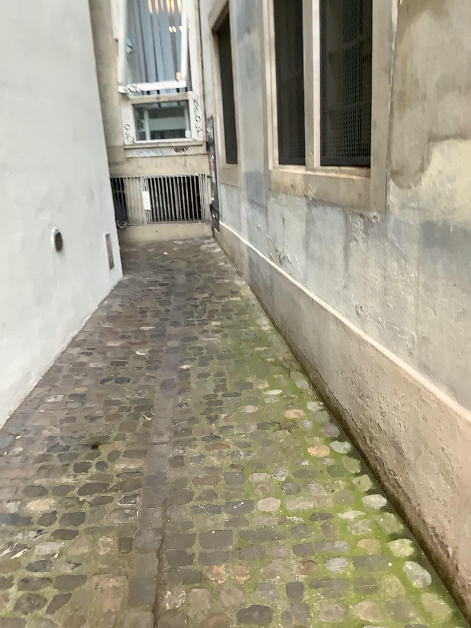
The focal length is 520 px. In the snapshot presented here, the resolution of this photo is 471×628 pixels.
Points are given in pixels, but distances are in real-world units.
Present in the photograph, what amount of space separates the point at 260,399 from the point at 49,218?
175 centimetres

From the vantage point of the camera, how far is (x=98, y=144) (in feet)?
15.4

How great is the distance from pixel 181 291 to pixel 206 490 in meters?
2.47

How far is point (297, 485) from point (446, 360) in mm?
864

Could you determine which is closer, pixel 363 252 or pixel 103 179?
pixel 363 252

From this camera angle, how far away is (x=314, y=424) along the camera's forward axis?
97.1 inches

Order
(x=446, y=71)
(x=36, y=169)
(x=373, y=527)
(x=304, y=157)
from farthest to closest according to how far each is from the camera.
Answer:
(x=36, y=169)
(x=304, y=157)
(x=373, y=527)
(x=446, y=71)

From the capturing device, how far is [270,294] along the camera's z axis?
11.9ft

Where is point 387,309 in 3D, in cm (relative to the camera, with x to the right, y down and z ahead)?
(54, 1, 186)

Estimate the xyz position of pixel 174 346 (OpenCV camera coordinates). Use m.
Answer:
(-0.39, 0.25, 3.37)

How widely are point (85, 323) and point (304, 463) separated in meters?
2.17

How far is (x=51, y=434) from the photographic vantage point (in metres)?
2.48

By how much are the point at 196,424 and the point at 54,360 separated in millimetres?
1170

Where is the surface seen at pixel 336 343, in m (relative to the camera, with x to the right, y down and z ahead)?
(0.47, 0.17, 2.40)

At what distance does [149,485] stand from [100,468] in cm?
26

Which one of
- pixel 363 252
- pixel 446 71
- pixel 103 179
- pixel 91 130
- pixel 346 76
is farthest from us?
pixel 103 179

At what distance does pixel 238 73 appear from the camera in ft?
12.8

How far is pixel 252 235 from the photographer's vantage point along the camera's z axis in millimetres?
3984

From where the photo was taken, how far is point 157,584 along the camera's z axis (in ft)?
5.50

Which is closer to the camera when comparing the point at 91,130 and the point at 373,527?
the point at 373,527

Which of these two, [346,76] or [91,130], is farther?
[91,130]

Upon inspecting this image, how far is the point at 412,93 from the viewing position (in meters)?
1.51

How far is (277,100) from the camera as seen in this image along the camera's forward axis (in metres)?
3.19
